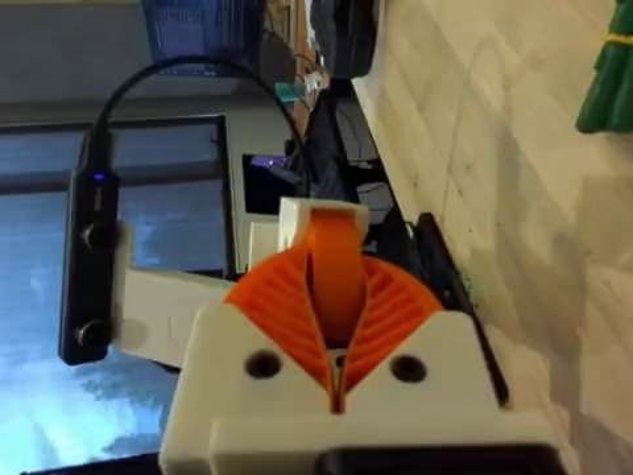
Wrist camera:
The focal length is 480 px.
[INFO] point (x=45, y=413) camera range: 151.1 cm
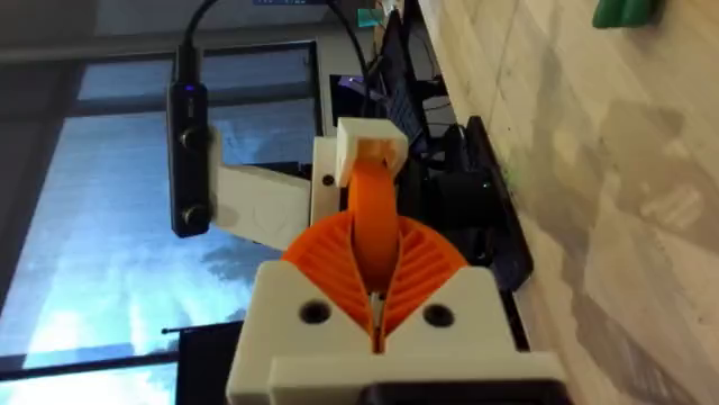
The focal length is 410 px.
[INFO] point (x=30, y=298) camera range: 161.2 cm
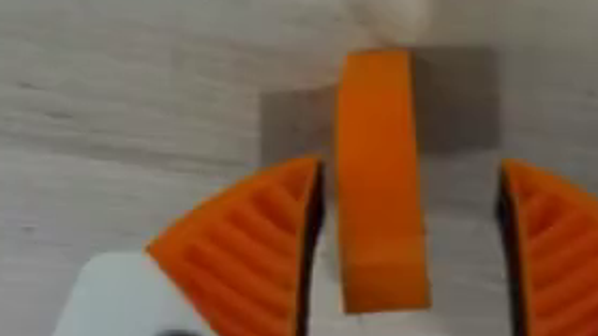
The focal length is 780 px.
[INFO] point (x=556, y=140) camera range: 24.7 cm
